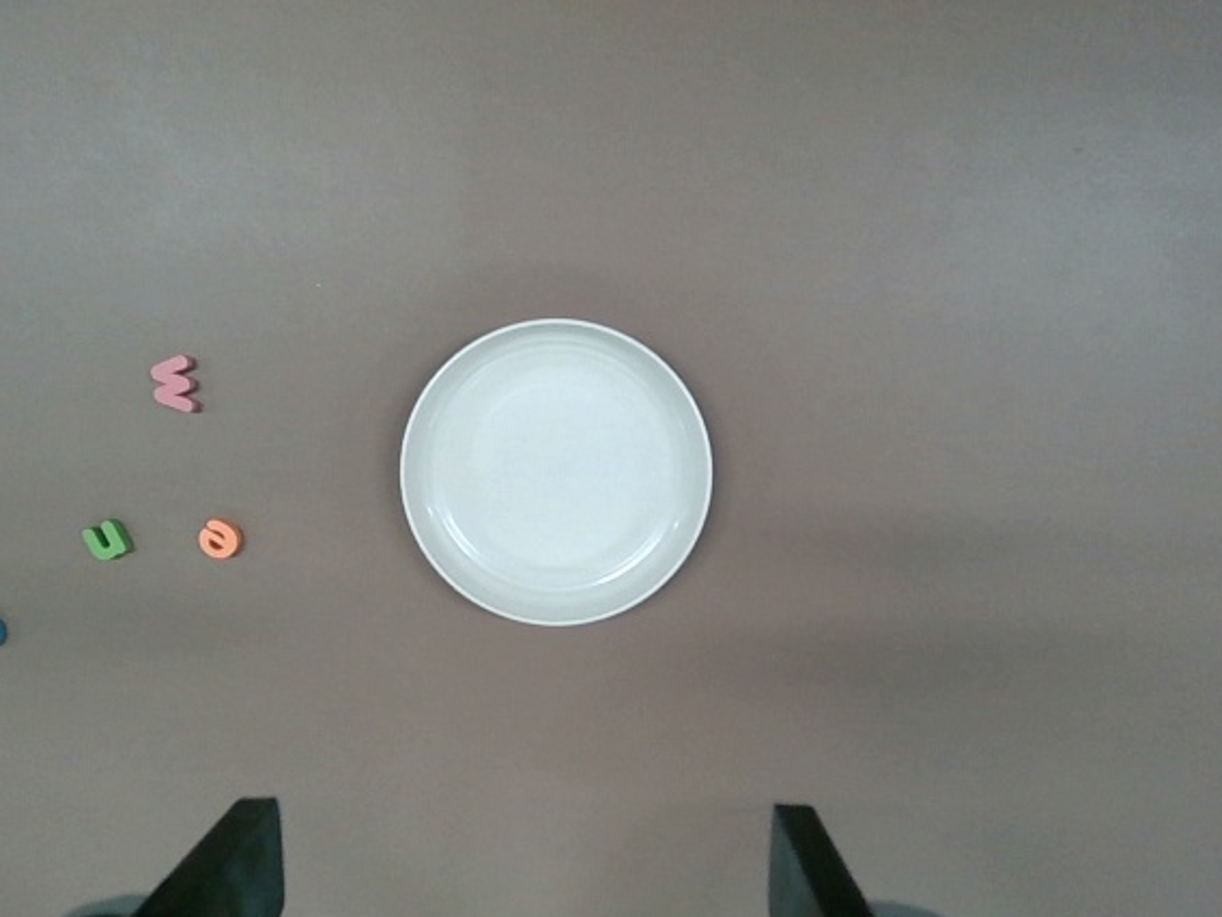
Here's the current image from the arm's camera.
The width across the beige plate works out to 7.9 inches.
